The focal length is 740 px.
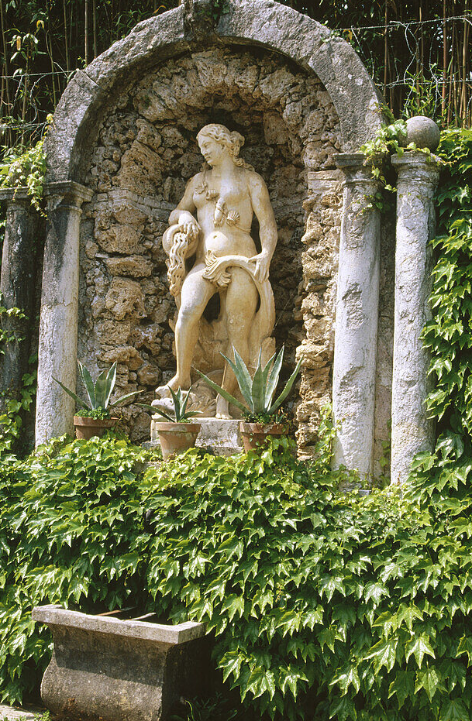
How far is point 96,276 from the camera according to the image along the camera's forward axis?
5.33 metres

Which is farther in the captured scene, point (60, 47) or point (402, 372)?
point (60, 47)

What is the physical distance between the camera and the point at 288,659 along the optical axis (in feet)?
11.8

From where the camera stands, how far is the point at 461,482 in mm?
3913

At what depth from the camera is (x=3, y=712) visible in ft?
13.3

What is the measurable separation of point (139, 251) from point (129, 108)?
1046mm

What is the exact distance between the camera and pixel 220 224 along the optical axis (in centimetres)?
518

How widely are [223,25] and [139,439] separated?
2.91 m

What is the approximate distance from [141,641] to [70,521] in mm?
919

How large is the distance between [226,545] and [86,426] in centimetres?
138

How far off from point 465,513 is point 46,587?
88.5 inches

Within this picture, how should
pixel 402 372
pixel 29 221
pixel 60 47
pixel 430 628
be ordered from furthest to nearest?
pixel 60 47 > pixel 29 221 > pixel 402 372 > pixel 430 628

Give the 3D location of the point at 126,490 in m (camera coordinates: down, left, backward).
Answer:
(0.73, 0.62, -4.18)

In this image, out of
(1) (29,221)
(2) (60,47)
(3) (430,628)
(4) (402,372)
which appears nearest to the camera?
(3) (430,628)

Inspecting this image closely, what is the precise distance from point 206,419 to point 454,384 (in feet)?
5.36

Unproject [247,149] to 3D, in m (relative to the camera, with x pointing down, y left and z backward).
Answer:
(-1.63, -0.09, -5.71)

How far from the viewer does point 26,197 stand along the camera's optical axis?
203 inches

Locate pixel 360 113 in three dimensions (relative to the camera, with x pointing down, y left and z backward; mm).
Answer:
(-1504, -759, -4520)

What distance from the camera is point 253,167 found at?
5.45 m

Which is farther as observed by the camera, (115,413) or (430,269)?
(115,413)

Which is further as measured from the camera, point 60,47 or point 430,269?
point 60,47

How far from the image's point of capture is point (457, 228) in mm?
4169

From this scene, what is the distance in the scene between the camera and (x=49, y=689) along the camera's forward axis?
3643 millimetres
